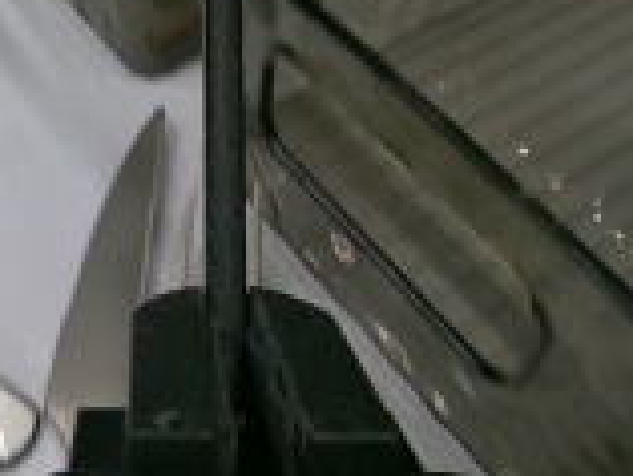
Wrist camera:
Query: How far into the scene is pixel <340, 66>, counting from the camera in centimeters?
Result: 17.4
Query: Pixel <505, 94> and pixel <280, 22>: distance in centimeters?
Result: 10.8
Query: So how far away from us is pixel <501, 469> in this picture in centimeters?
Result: 19.3
